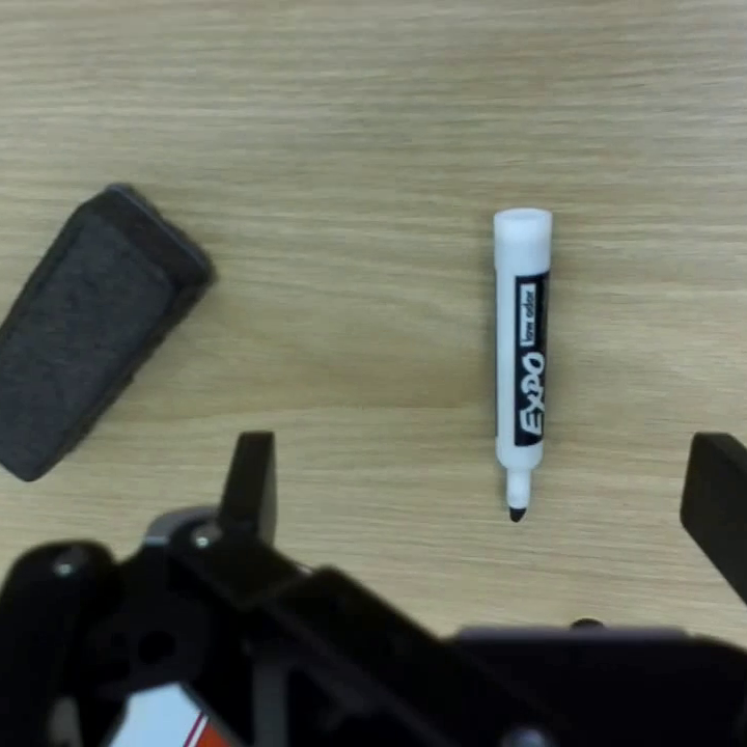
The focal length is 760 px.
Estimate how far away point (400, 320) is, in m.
0.28
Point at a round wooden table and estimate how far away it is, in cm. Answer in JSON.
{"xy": [329, 113], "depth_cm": 25.6}
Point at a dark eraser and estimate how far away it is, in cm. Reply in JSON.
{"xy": [81, 333], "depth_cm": 28.1}
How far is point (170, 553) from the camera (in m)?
0.11
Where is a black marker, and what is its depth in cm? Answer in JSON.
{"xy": [522, 341], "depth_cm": 25.2}
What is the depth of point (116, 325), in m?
0.28
